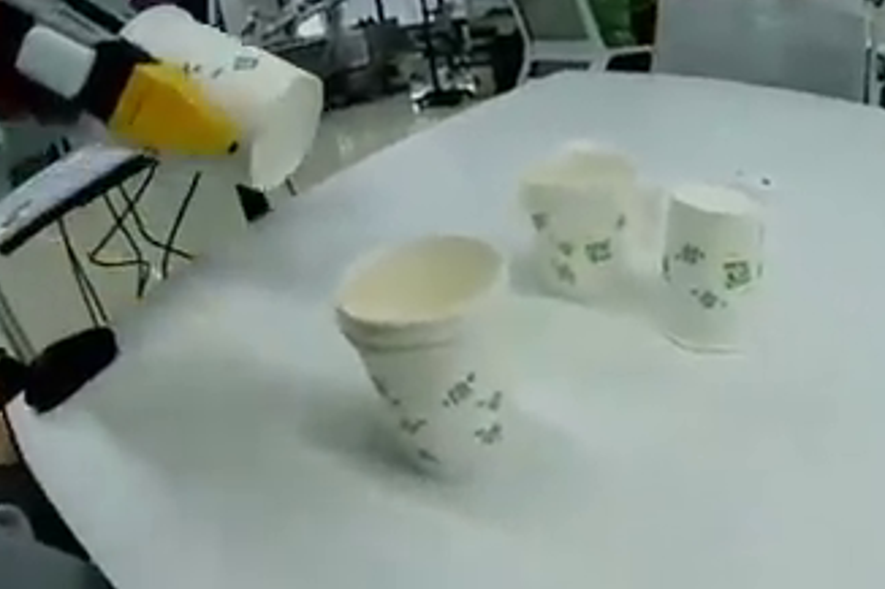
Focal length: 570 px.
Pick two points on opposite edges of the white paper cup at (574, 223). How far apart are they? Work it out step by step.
Actual size ≈ 6.9 cm
Edges: (532, 232), (636, 210)
Size in the image = √((636 - 532)² + (232 - 210)²) = 106 px
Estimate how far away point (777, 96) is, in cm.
85.6
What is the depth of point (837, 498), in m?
0.223
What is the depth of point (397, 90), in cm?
474.4
